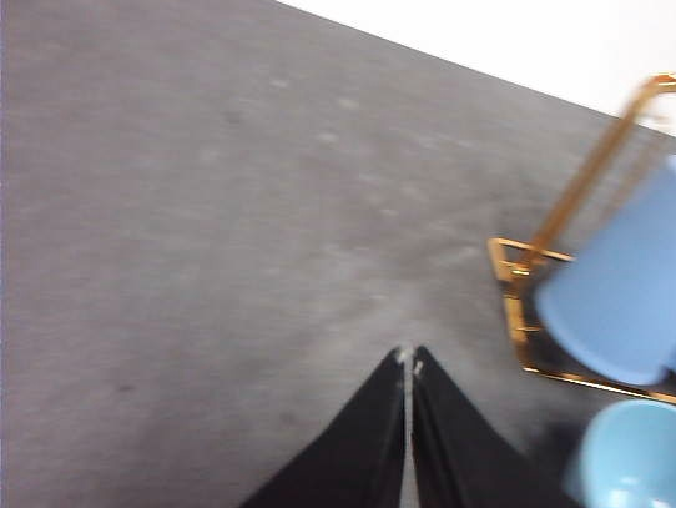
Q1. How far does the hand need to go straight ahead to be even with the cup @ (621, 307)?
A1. 162 mm.

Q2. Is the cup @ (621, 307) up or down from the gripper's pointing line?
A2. Down.

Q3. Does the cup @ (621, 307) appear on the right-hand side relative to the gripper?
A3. Yes.

